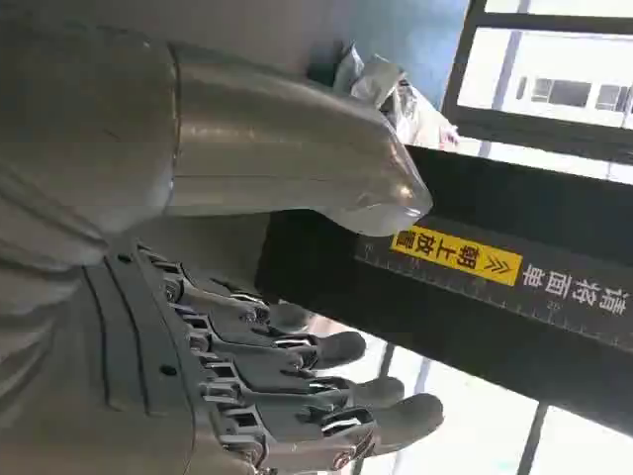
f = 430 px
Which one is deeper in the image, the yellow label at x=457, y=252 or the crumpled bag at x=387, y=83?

crumpled bag

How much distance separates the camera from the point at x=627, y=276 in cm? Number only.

24.1

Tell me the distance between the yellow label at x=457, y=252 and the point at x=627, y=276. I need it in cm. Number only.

10.9

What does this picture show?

It shows my grey robotic hand, with its thumb and fingers extended, next to a black panel that has a yellow label and Chinese writing on it.

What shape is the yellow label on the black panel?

Rectangular.

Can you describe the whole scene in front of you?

My grey mechanical hand reaches in from the left, with its thumb above and four jointed fingers below. Beyond it is a long black panel with white Chinese characters, ruler-like tick marks and a yellow label. Behind that are a crumpled, shiny bag-like item and bright windows with dark frames.

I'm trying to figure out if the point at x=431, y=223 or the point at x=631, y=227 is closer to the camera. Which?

point at x=631, y=227

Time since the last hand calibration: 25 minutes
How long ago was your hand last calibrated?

My hand was last calibrated 25 minutes ago.

